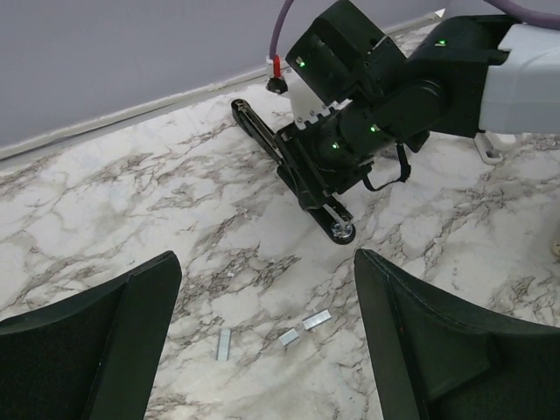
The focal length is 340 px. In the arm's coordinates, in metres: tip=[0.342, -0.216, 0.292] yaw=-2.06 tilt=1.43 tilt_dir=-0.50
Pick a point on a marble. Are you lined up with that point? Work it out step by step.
Marble: pixel (178, 181)
Spot straight below the gripper: (269, 361)
Offset right in the picture ≈ -0.134 m
Offset up in the picture ≈ 0.244 m
Picture right, in the arm's axes = (cos(yaw), sin(yaw)) = (cos(-2.06), sin(-2.06)) = (-0.470, -0.883)
Picture up, in the arm's axes = (-sin(yaw), cos(yaw)) = (0.883, -0.470)
Move = offset right × picture right + offset up × picture up = -0.134 × (-0.470, -0.883) + 0.244 × (0.883, -0.470) = (0.278, 0.004) m
Target = tip + move = (0.342, -0.216) + (0.278, 0.004) = (0.620, -0.212) m
Length of the move = √(0.278² + 0.004²) = 0.278 m
Lined up (within 0.02 m)? 0.278 ≥ 0.02, so no
